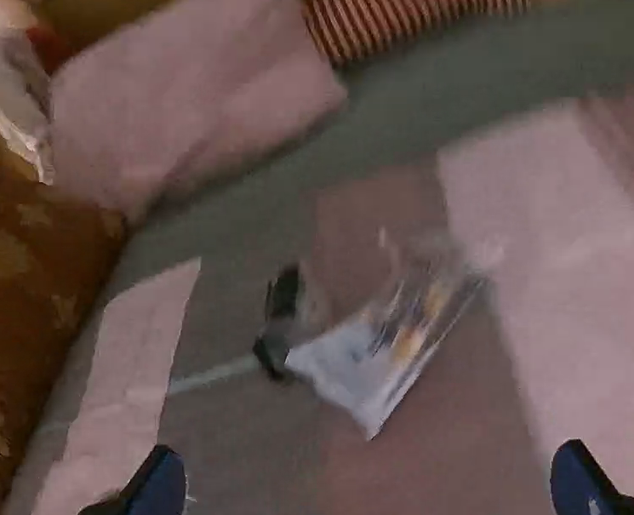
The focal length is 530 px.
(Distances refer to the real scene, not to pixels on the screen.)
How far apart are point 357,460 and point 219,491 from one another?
0.10 m

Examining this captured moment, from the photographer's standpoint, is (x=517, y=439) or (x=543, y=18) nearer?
(x=517, y=439)

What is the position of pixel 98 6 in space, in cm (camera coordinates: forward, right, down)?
(112.5, -55.5, -63.2)

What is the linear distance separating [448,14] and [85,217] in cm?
66.3

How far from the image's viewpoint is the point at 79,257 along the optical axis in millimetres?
621

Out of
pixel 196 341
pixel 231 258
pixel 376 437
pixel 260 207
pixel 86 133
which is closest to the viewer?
pixel 376 437

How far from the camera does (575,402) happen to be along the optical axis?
0.791ft

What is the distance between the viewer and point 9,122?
0.92 metres

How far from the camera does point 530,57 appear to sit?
581mm

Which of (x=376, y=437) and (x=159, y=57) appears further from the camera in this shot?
(x=159, y=57)

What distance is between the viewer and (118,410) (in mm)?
434

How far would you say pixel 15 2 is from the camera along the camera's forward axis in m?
1.03

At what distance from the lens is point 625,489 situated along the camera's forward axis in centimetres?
19.2

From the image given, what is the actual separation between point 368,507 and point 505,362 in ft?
0.37

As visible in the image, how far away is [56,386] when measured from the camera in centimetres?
52.6

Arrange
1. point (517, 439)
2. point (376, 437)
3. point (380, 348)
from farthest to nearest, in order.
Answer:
point (380, 348) → point (376, 437) → point (517, 439)

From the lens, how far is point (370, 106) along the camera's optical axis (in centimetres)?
67.5

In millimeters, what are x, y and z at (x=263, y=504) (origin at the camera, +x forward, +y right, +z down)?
(291, -35, 147)

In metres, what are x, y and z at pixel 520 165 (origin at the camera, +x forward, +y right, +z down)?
(0.419, 0.171, -0.081)

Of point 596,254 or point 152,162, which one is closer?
point 596,254

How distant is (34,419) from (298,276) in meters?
0.36

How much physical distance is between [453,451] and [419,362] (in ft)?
0.21

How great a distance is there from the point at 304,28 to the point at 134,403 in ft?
2.12
